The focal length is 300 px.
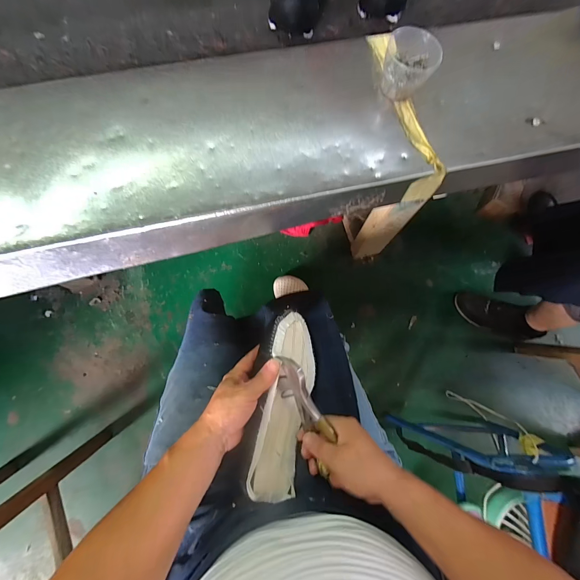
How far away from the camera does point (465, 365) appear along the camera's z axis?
40.30 inches

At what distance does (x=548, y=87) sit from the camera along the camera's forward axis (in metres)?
0.413

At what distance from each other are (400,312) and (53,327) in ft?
3.795

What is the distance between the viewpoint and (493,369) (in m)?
1.027

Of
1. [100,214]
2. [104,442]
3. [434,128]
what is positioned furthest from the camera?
[104,442]

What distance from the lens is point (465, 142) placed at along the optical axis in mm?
369

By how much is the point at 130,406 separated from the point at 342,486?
31.79 inches

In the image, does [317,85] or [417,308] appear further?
[417,308]

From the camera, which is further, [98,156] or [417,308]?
[417,308]

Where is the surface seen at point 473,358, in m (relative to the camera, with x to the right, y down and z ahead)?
(0.632, 0.234, 1.027)

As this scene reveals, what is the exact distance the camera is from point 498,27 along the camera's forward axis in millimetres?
428

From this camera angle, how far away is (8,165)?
1.111ft

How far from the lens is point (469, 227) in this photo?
1.108 meters

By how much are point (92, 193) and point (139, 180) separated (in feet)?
0.175

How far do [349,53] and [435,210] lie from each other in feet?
2.727

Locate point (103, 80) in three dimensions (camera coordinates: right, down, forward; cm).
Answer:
(-23.5, -26.4, 37.6)

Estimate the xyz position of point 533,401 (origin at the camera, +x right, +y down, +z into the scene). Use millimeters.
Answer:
(803, 367, 984)

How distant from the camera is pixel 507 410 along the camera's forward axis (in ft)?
3.317

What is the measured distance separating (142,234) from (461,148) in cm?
39.0

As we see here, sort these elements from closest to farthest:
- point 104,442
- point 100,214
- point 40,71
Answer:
point 100,214 → point 40,71 → point 104,442

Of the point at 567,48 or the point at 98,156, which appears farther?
the point at 567,48

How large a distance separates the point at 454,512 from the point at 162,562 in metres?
0.298

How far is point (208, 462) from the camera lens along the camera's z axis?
346mm
